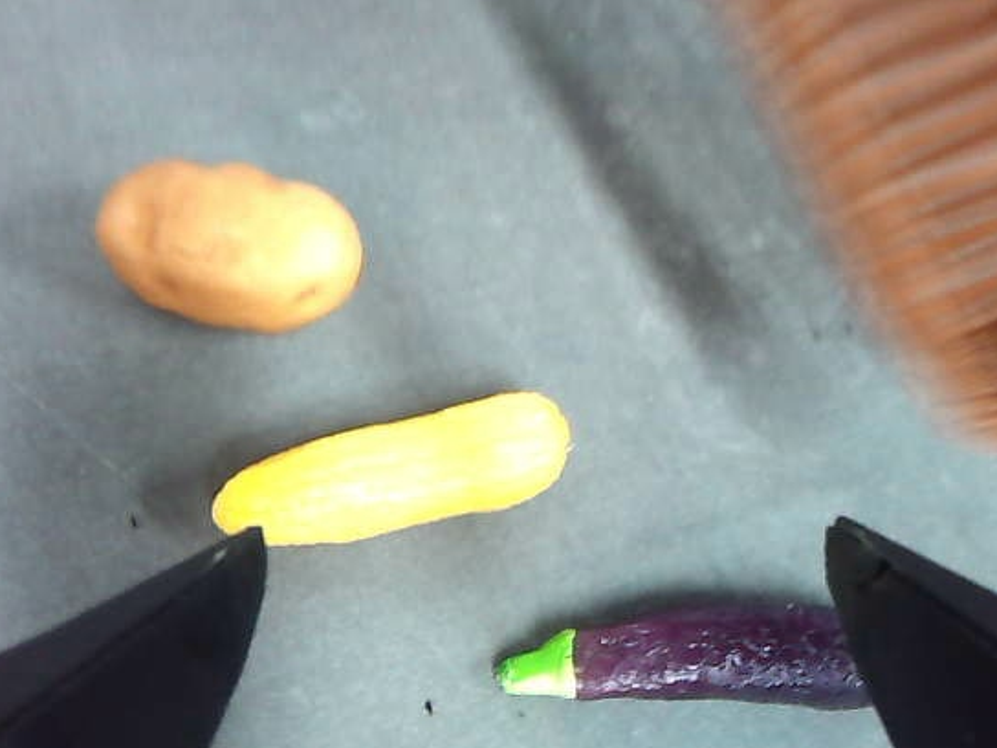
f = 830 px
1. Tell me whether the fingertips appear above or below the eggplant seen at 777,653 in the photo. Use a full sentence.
In the photo, the fingertips are above the eggplant seen at 777,653.
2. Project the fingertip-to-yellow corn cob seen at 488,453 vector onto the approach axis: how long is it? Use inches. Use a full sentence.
The gripper's remaining advance to be level with the yellow corn cob is 6.5 inches.
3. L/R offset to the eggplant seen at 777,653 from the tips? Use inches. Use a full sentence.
To line the gripper up with the eggplant, it needs to move 3.5 inches to the right.
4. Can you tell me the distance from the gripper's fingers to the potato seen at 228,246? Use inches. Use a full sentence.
The gap between the jaw tips and the potato seen at 228,246 is about 8.4 inches.
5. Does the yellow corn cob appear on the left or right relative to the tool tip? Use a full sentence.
To center on the yellow corn cob, the arm must translate left.
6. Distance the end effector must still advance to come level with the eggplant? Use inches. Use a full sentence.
Projected onto the approach axis, the distance from the fingertips to the eggplant comes to 5.9 inches.
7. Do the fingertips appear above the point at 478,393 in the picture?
No.
